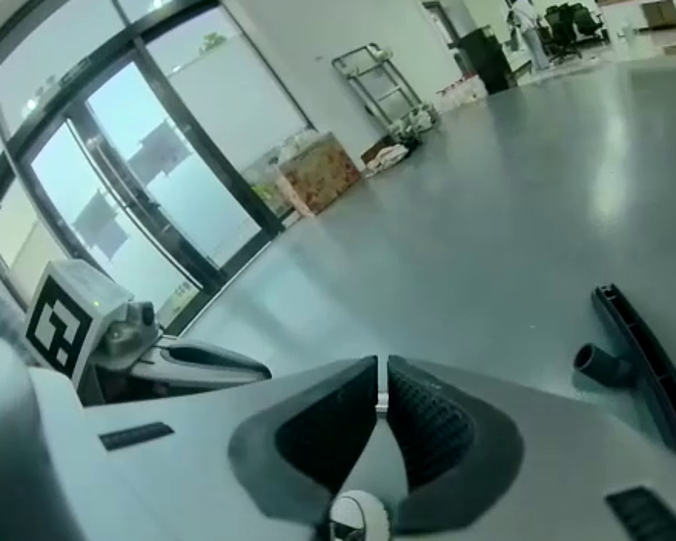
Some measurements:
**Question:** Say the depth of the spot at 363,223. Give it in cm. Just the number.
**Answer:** 112.1

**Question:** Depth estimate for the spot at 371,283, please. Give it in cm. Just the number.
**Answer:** 72.2

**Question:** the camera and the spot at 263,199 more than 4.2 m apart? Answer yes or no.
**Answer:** no

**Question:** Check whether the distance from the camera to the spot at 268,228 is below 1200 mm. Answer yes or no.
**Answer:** no

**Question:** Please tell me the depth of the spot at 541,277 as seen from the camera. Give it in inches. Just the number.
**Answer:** 13.3

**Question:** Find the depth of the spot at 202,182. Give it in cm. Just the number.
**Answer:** 194.9

